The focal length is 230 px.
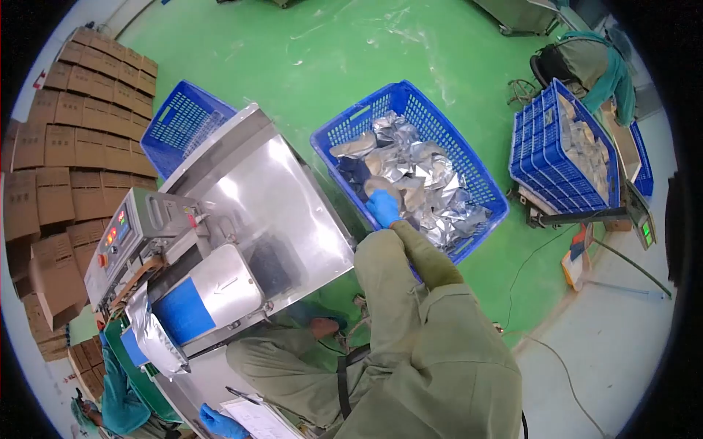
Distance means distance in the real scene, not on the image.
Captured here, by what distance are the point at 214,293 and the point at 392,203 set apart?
0.545 m

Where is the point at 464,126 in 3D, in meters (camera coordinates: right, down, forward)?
(0.675, -0.553, 0.987)

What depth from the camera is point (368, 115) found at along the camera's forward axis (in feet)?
2.455

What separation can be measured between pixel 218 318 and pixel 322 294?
0.626 m

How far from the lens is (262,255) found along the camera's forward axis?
0.581 m

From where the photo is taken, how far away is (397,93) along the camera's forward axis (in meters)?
0.689

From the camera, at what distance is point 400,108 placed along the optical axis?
78.6cm

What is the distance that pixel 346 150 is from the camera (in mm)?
857

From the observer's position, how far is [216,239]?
589 millimetres

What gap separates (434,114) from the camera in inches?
25.30

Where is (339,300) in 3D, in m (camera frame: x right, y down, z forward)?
(0.001, 0.333, 1.013)

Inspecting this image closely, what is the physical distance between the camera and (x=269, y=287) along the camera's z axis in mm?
562

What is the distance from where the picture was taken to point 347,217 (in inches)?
41.00

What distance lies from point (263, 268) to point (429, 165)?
65.9 centimetres

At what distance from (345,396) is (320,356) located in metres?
0.554

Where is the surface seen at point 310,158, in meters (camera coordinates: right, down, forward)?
(-0.135, -0.337, 1.042)

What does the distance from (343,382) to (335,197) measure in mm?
769
